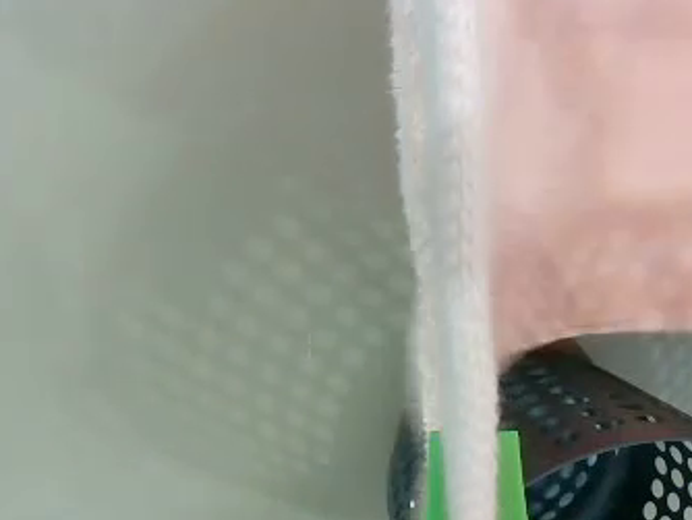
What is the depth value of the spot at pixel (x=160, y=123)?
Around 17.9 inches.
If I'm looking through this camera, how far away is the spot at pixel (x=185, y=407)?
Around 19.7 inches.
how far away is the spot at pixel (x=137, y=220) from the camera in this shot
Around 18.4 inches.
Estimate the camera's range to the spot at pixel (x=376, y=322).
Around 19.6 inches.
